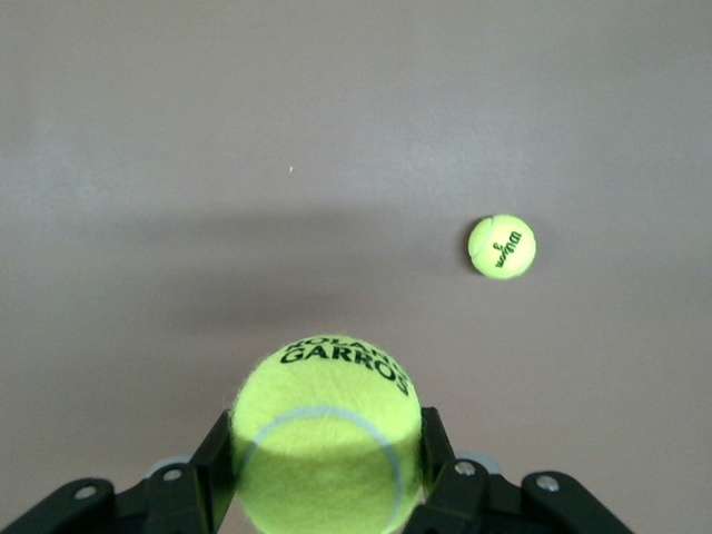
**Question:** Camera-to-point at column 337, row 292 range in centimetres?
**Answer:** The point at column 337, row 292 sits about 50.4cm away.

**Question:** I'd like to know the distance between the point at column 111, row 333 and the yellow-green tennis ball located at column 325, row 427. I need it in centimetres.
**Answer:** Approximately 49.6cm.

